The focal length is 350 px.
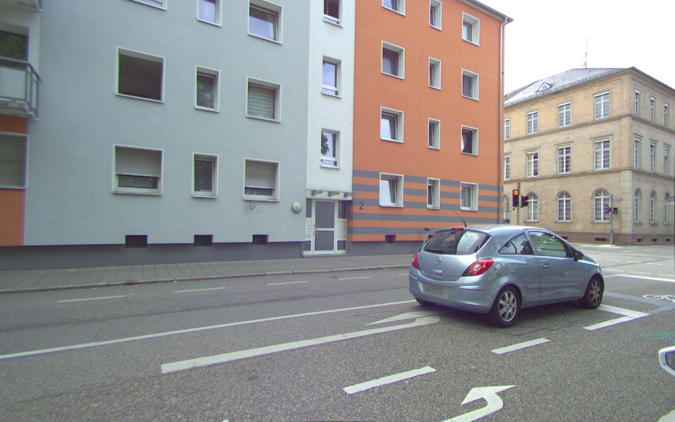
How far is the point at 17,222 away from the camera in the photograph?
8.90m

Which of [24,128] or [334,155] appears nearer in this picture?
[24,128]

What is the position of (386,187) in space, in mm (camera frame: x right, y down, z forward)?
(2081, -1137, 15602)

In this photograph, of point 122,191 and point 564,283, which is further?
point 122,191

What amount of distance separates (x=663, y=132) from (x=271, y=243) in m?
38.8

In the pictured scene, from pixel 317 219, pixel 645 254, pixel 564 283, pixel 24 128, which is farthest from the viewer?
pixel 645 254

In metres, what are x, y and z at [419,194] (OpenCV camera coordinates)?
(3.65, -0.82, 15.95)

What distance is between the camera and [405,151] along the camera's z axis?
15541 millimetres

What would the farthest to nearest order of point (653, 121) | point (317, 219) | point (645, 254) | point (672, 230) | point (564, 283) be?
point (653, 121), point (672, 230), point (645, 254), point (317, 219), point (564, 283)

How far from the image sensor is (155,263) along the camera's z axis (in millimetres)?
10215

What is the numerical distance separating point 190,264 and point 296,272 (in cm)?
330

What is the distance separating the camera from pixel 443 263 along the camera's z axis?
16.9 feet

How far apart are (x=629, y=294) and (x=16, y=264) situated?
14471mm

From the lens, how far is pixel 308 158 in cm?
1317

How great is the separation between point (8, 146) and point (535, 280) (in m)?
12.6

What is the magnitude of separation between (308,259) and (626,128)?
30.0 meters

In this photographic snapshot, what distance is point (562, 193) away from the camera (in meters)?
32.3

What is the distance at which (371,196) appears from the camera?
47.8 ft

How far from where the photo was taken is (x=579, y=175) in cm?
3074

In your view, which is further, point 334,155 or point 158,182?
point 334,155

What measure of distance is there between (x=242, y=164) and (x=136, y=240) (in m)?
3.94

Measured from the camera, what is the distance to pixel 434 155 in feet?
53.9

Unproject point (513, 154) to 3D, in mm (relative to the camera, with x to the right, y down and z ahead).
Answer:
(18091, -5869, 36149)
